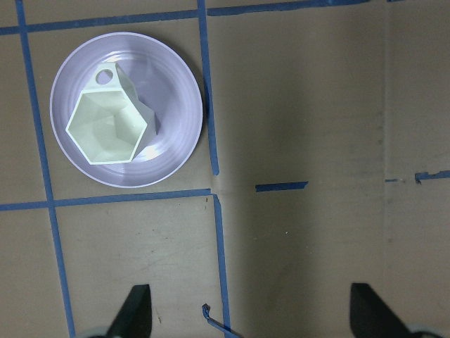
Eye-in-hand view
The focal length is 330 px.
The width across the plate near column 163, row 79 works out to 20.3 cm.
